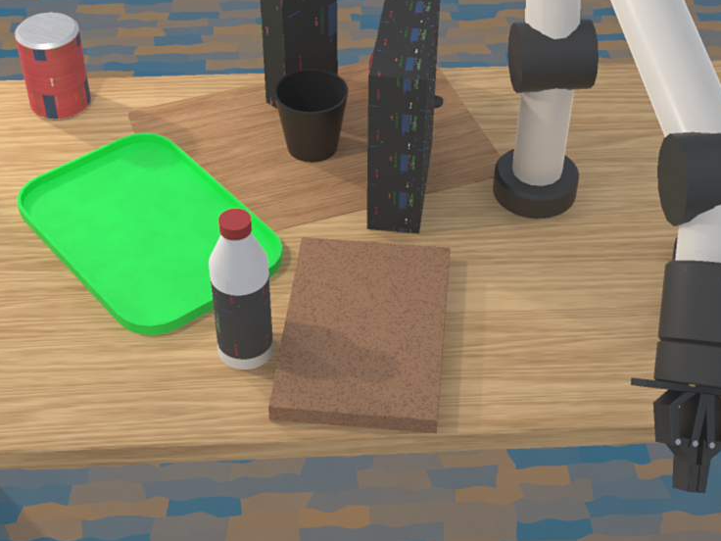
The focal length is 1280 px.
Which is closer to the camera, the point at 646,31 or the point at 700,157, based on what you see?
the point at 700,157

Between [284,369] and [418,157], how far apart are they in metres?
0.270

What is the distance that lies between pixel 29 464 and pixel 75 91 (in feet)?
1.687

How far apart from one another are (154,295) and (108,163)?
22.9 cm

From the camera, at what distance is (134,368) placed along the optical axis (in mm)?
1275

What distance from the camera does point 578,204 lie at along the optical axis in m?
1.455

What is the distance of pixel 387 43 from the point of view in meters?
1.314

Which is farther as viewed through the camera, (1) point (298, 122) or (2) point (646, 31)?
(1) point (298, 122)

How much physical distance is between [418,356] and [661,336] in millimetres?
322

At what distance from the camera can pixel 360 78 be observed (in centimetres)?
162.2

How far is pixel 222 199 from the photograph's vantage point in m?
1.451

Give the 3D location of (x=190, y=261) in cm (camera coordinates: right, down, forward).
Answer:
(-18.2, -1.0, 137.9)

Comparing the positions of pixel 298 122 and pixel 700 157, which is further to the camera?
pixel 298 122

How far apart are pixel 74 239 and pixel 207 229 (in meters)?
0.144

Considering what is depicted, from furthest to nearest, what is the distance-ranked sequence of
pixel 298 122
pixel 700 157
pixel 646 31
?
pixel 298 122, pixel 646 31, pixel 700 157

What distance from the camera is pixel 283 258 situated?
138.9cm

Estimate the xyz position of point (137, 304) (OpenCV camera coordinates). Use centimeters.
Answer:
(-23.1, 3.5, 133.3)

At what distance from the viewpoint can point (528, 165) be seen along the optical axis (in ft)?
4.616

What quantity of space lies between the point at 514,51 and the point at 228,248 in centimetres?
38.0

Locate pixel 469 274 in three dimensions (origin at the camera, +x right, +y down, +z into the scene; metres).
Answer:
(0.117, 0.005, 1.372)

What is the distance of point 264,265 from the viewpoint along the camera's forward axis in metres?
1.202

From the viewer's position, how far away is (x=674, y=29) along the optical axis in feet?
3.437

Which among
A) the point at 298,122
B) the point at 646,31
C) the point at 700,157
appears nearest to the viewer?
the point at 700,157
